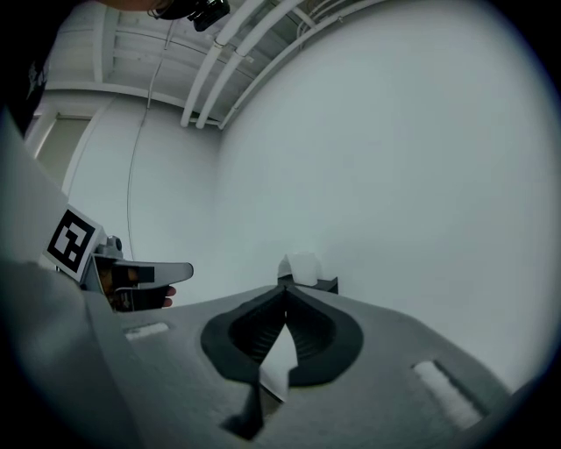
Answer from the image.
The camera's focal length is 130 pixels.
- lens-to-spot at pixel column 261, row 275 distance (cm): 65.1
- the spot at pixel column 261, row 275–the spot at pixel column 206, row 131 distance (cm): 175.6
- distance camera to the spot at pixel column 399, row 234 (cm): 27.5
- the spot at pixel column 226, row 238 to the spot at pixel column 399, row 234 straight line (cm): 100.7
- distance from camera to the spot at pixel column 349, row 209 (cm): 37.6
